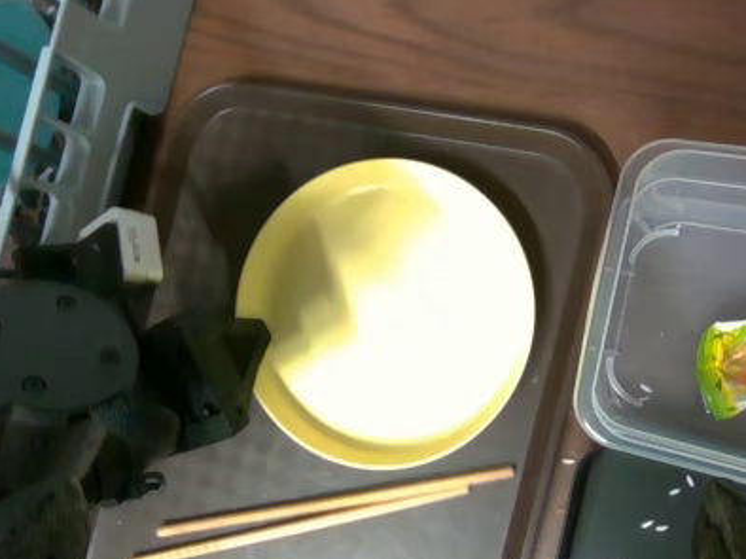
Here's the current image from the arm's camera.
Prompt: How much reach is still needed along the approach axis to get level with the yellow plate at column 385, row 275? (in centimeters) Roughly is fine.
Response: About 29 cm, forward only.

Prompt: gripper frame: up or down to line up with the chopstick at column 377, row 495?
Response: Move down.

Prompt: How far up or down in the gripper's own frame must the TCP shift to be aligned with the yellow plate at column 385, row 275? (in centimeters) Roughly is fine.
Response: You'd move 7 cm down.

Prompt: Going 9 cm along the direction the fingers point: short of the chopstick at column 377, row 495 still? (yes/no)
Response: Yes.

